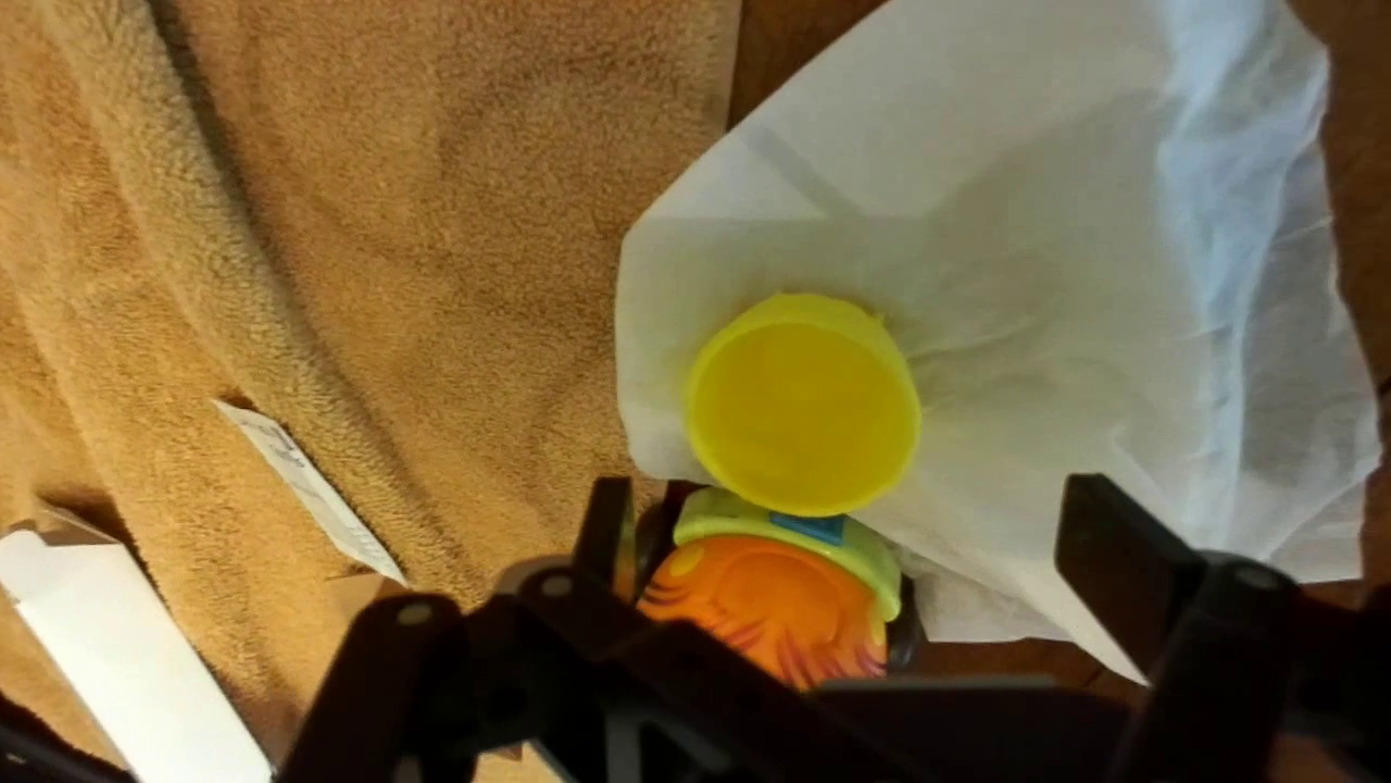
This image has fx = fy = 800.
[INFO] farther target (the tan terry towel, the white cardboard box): the white cardboard box
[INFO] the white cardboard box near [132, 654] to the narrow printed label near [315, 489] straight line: 14.9 cm
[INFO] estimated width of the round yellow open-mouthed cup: 6.0 cm
